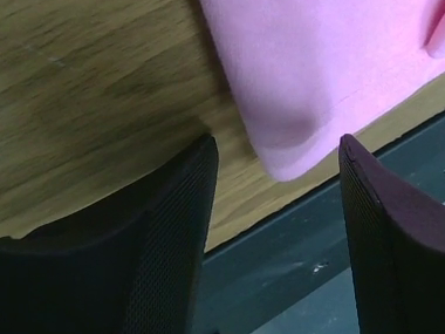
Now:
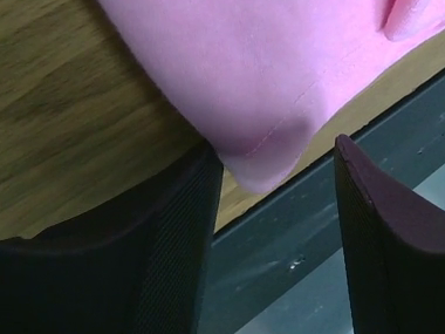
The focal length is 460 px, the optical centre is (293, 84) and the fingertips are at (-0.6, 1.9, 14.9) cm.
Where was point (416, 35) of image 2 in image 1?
out of view
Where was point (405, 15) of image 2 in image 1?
out of view
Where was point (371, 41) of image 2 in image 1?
[414, 57]
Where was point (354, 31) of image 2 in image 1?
[400, 46]
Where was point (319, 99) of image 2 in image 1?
[360, 105]
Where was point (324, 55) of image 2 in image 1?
[373, 65]
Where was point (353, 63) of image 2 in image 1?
[396, 76]
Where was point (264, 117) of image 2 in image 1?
[305, 113]
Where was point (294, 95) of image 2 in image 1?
[338, 97]
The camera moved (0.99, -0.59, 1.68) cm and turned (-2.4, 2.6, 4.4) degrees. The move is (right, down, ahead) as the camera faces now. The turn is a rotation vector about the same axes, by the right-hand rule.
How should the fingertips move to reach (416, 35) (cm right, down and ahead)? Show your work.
In image 1: out of view, so can't triangulate
Estimated depth: about 16.2 cm
Right of the camera = (x - centre x) * depth / focal length = (416 - 293) * 16.2 / 460 = 4.3 cm
Down from the camera = (y - centre y) * depth / focal length = (35 - 84) * 16.2 / 460 = -1.7 cm
From the fingertips = (right, down, depth) - fingertips = (4.3, -1.7, 16.2) - (-0.6, 1.9, 14.9) = (4.9, -3.6, 1.3) cm
Between the fingers? no
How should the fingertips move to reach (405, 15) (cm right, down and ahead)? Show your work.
In image 1: out of view, so can't triangulate
Estimated depth: about 14.2 cm
Right of the camera = (x - centre x) * depth / focal length = (405 - 293) * 14.2 / 460 = 3.5 cm
Down from the camera = (y - centre y) * depth / focal length = (15 - 84) * 14.2 / 460 = -2.1 cm
From the fingertips = (right, down, depth) - fingertips = (3.5, -2.1, 14.2) - (-0.6, 1.9, 14.9) = (4.1, -4.0, -0.7) cm
Between the fingers? no
